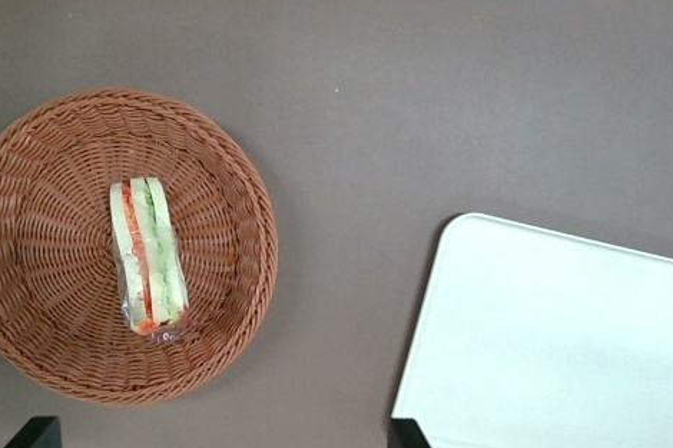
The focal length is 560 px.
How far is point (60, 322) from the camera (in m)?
0.56
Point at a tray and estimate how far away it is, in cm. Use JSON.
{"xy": [567, 355], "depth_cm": 59.5}
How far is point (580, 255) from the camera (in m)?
0.58
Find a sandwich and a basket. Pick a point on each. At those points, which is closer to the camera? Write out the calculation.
Sandwich: pixel (148, 255), depth ≈ 46.9 cm
Basket: pixel (23, 199), depth ≈ 53.9 cm
Compare the depths: 46.9 < 53.9
Closer to the camera: sandwich
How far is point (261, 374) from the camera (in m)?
0.58
